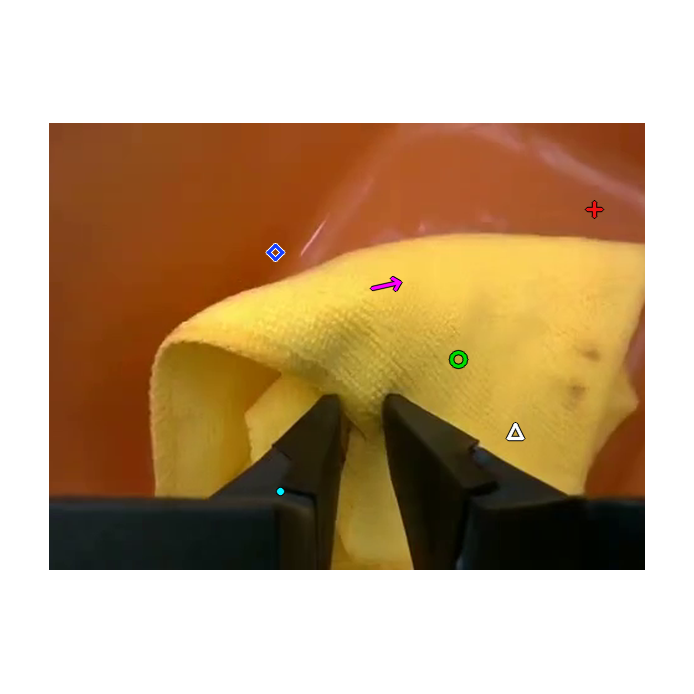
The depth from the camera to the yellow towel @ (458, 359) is 4.9 inches.
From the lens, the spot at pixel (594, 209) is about 7.1 inches away.
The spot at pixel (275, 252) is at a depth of 7.1 inches.
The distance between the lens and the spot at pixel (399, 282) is 4.8 inches.
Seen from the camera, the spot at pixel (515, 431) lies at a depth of 5.1 inches.
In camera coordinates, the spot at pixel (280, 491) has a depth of 2.3 inches.
